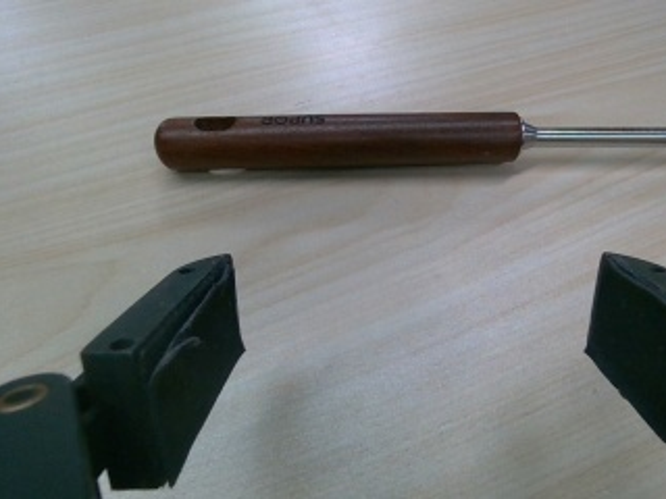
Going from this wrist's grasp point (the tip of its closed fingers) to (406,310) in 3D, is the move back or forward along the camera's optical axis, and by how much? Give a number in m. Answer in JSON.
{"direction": "forward", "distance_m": 0.028}

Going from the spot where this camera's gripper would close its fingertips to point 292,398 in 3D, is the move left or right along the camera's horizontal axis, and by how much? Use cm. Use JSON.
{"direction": "left", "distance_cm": 3.1}

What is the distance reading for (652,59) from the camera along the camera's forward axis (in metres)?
0.191

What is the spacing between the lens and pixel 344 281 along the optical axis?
147 mm

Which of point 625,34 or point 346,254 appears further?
point 625,34

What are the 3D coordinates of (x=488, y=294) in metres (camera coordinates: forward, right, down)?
(0.141, 0.050, 0.014)

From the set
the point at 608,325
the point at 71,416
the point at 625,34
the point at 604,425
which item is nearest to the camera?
the point at 71,416

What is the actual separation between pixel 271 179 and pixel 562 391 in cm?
12.0

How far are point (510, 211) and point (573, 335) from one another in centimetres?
4.8

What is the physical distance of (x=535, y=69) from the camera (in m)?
0.191

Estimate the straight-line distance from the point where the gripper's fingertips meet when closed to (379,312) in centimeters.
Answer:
3.1

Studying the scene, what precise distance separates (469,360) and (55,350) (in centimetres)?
12.4

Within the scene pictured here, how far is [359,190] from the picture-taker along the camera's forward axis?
0.539 ft

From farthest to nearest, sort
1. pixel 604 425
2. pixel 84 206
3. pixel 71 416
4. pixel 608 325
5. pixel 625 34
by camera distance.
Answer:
pixel 625 34 > pixel 84 206 > pixel 604 425 > pixel 608 325 > pixel 71 416

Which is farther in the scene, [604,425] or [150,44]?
[150,44]

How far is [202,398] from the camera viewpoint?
80 millimetres

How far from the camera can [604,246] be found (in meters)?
0.146

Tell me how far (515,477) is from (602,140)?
12.4 centimetres

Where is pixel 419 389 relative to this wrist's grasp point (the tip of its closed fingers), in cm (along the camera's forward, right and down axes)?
(1.6, 0.6, 3.3)

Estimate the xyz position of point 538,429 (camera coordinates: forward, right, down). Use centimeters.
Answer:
(12.0, 5.7, 5.0)

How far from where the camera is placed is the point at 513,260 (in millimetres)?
146

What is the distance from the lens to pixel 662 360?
72 millimetres

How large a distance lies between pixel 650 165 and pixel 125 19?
9.43 inches

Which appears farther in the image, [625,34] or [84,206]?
[625,34]

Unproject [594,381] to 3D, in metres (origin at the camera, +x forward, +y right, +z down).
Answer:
(0.125, 0.076, 0.039)

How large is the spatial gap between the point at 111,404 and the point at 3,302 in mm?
114

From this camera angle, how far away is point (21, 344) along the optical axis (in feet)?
0.472
